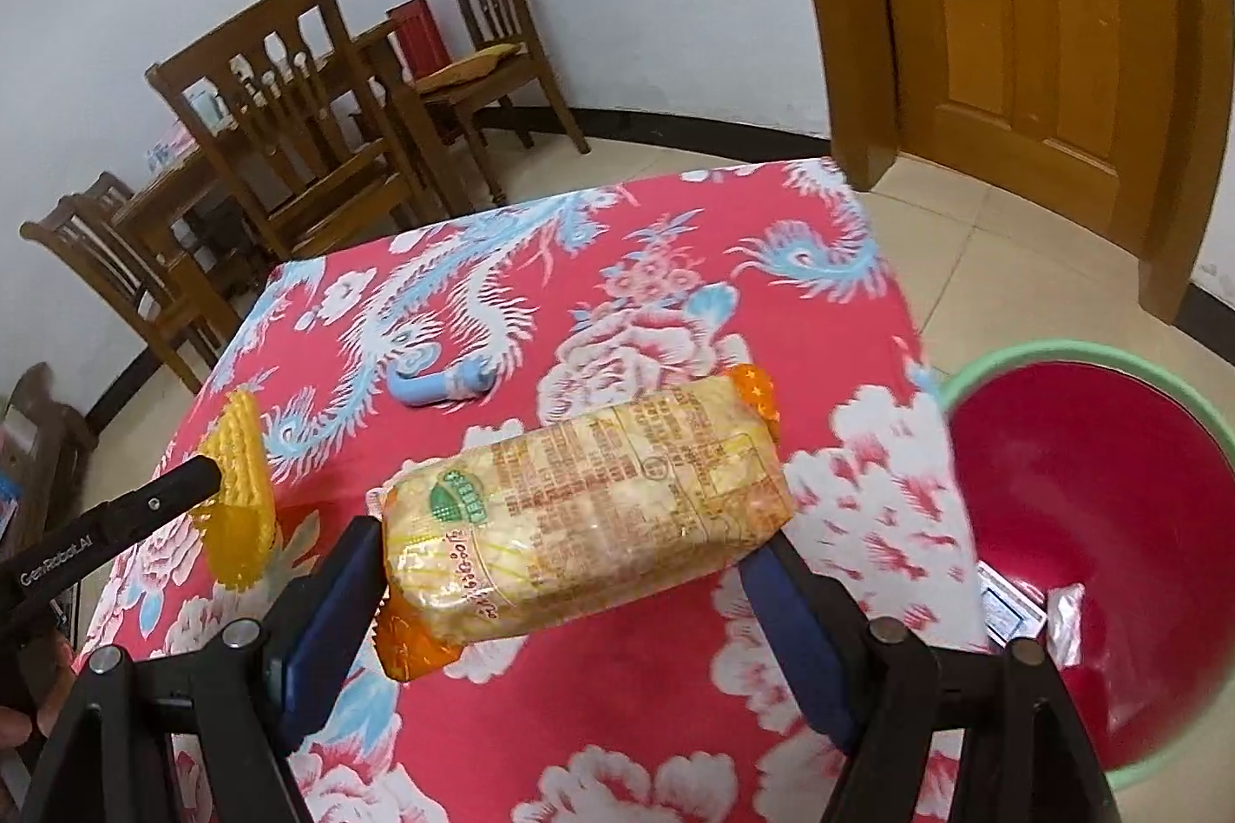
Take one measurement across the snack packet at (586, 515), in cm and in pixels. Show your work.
Actual span: about 4.1 cm
Edges: (559, 424), (614, 605)
Span in pixels = sqrt((614 - 559)^2 + (605 - 424)^2) = 189 px
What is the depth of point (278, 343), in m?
0.434
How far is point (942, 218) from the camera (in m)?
1.021
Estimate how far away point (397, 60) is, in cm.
112.5
